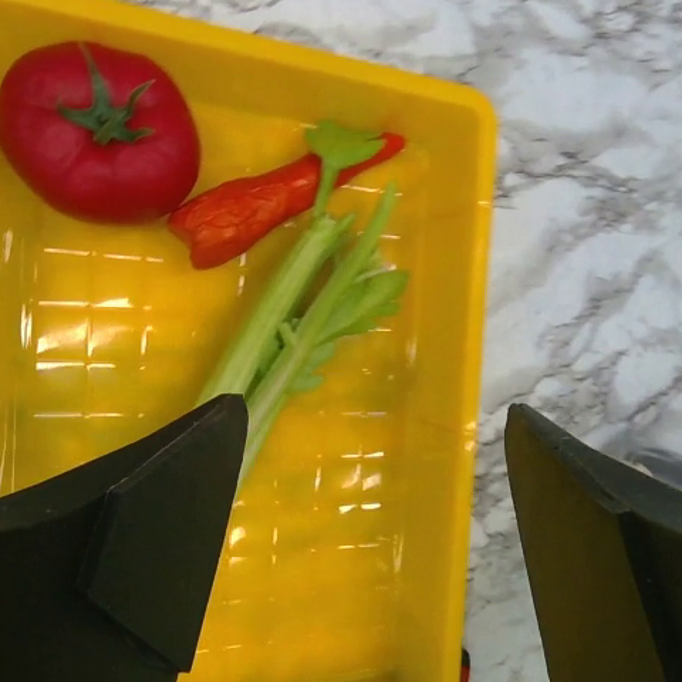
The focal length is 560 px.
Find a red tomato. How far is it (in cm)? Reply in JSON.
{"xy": [95, 127], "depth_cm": 22.7}
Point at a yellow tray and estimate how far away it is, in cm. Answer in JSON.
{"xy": [83, 333], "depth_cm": 28.7}
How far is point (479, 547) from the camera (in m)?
0.39
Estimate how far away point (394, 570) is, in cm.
36.0
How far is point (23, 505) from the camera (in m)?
0.08
